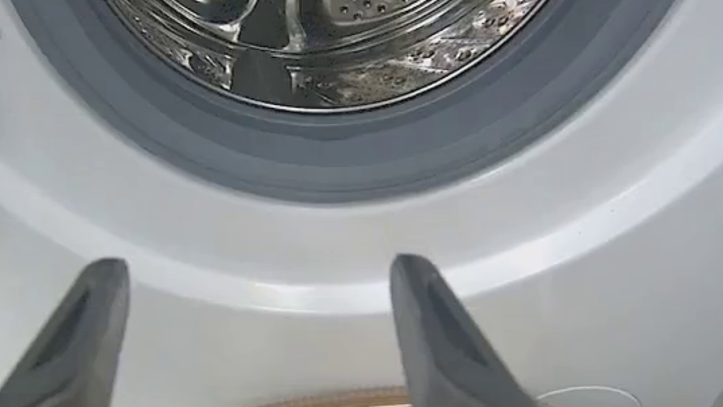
As for the point at 276,363 and the point at 640,127, the farther away is the point at 276,363.
Seen from the camera, the point at 189,154 lies at a depth of 37.6 cm.
From the viewpoint of this photo, the point at 342,309 is 44.0 cm away.
The distance from the camera to the point at 660,158 is 40.2 cm.
The Euclidean distance from the point at 640,18 to the point at 342,309 measures 24.0 cm.
The nearer to the camera, of the point at 640,18 and the point at 294,268, is the point at 640,18.
